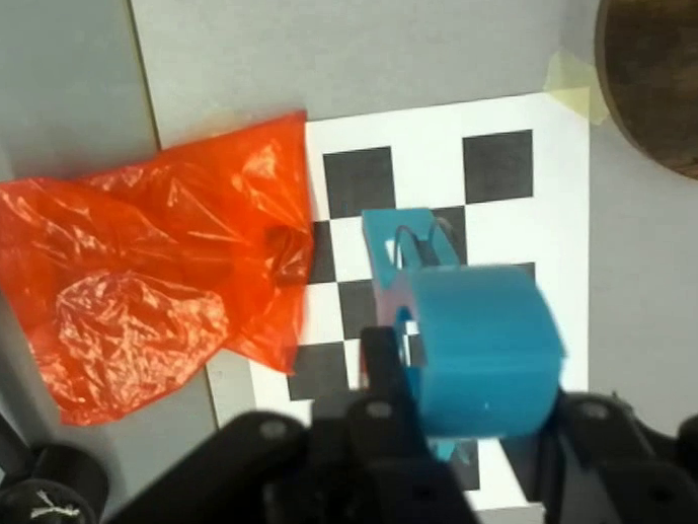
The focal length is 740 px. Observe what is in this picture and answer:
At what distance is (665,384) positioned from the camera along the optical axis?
486mm

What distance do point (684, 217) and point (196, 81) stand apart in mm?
295

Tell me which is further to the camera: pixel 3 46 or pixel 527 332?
pixel 3 46

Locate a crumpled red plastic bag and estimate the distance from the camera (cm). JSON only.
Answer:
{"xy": [147, 273], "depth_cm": 43.1}

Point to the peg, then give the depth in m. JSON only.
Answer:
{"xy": [490, 348], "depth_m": 0.134}

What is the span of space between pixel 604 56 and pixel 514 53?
4.7 centimetres

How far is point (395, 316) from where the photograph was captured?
0.16 meters

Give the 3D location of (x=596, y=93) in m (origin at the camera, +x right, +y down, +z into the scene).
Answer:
(0.137, -0.093, 0.427)

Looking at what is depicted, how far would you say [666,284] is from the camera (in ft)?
1.52

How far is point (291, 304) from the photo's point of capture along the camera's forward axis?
452 mm

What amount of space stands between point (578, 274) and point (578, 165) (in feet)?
0.22

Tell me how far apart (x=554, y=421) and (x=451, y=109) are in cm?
31.7

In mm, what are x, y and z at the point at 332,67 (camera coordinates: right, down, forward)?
(-10, -109, 420)

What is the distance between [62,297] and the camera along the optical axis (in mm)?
431

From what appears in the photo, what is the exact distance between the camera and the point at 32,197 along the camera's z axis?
401 millimetres

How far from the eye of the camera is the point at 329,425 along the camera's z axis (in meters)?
0.13

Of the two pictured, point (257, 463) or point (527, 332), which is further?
point (527, 332)

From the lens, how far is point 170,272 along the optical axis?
0.43m
